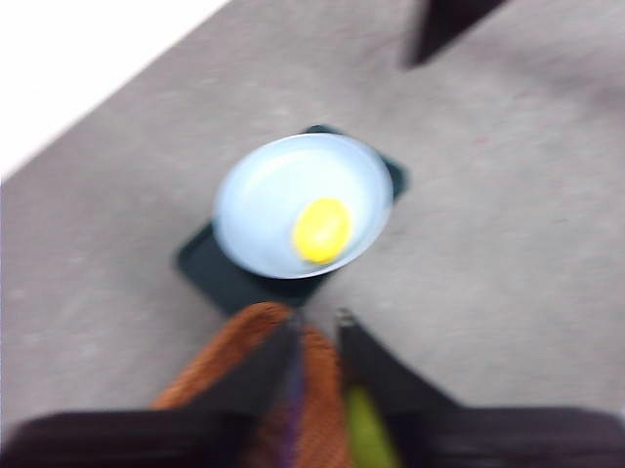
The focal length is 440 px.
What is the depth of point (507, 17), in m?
0.643
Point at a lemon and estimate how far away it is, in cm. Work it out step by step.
Pixel: (322, 229)
Edge pixels: (308, 261), (336, 199)
Span in the image = sqrt((336 - 308)**2 + (261 - 199)**2) = 68 px
Real span ~ 7.2 cm
Distance from the camera = focal length * real span / span in the image = 440 * 7.2 / 68 = 46.6 cm
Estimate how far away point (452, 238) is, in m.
0.479
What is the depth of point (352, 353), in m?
0.101
